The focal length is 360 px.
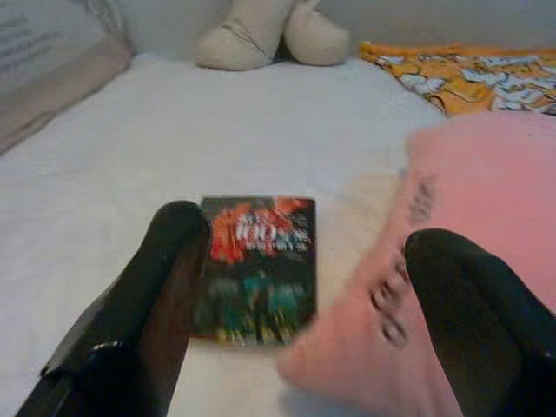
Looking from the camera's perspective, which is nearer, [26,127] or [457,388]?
[457,388]

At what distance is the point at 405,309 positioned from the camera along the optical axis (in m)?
0.197

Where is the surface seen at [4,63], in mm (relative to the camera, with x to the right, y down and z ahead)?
(-529, -278, 668)

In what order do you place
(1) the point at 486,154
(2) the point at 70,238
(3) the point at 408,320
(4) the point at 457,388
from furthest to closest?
(2) the point at 70,238
(1) the point at 486,154
(3) the point at 408,320
(4) the point at 457,388

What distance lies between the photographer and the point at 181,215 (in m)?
0.095

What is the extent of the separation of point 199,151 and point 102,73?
0.565 metres

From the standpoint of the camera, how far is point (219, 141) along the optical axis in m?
0.632

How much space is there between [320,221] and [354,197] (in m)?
0.078

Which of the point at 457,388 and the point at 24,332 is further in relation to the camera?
the point at 24,332

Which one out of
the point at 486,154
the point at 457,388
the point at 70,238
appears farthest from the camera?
the point at 70,238

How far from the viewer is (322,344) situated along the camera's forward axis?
0.214 meters

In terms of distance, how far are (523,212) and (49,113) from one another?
2.759 feet

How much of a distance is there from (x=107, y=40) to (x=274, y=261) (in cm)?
102.6

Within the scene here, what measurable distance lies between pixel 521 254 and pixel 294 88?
0.780m

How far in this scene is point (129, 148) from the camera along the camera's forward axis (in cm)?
60.8

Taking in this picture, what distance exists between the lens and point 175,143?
2.050 ft

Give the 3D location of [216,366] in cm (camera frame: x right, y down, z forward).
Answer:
(-5.0, 12.1, 27.2)

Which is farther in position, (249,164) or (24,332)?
(249,164)

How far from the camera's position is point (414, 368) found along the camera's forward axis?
18.6 centimetres

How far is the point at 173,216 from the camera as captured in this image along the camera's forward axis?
0.307ft

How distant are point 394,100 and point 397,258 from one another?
708mm

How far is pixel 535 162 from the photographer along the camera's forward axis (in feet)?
0.890

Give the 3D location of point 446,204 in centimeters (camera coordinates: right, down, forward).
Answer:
(11.5, -0.3, 24.6)
